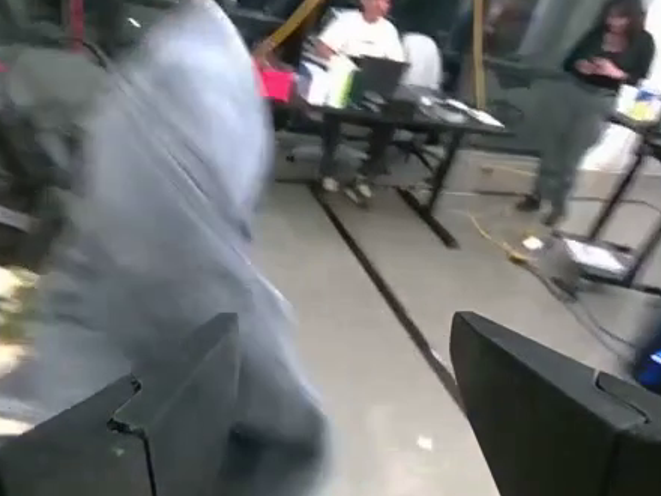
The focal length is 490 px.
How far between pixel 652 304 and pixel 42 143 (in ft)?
12.022

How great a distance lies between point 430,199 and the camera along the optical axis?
11.551 feet

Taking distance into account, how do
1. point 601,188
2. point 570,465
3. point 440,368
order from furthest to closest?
point 601,188 > point 440,368 > point 570,465

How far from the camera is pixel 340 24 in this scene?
2.996 m

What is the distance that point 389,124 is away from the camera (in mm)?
2733

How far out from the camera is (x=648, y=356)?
97.71 inches

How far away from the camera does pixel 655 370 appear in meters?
2.429

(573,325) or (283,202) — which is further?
(283,202)

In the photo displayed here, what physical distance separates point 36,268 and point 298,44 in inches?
105.30

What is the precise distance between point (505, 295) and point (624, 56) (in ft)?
5.830

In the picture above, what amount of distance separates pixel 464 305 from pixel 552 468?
2.750m

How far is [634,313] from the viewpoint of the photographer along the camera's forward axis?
120.88 inches

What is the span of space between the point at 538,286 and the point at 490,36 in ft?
7.637

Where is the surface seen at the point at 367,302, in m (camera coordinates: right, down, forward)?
(0.185, 0.279, 2.505)

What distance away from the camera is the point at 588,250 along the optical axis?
334.0 centimetres

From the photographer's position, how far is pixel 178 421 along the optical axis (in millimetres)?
67

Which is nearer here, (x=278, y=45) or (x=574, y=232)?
(x=278, y=45)

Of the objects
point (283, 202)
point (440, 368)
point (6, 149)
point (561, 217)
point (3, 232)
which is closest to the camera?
point (3, 232)

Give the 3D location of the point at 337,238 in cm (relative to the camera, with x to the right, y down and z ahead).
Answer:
(3.8, -6.0, 299.0)

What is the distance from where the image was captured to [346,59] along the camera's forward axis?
7.932 feet

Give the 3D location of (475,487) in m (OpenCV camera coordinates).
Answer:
(0.506, 0.839, 1.727)

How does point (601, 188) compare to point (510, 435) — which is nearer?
point (510, 435)

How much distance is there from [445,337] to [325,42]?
1791 mm
